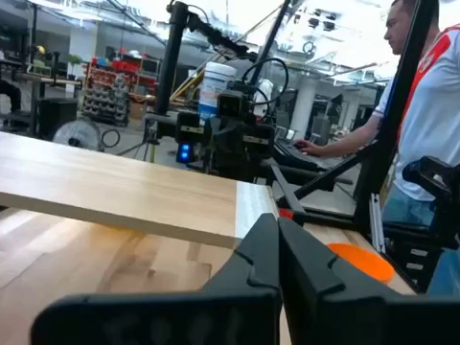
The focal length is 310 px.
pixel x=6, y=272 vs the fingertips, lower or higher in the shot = lower
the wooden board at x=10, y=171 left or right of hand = left
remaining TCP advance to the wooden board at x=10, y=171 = 7 in
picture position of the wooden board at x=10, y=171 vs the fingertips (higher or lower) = higher
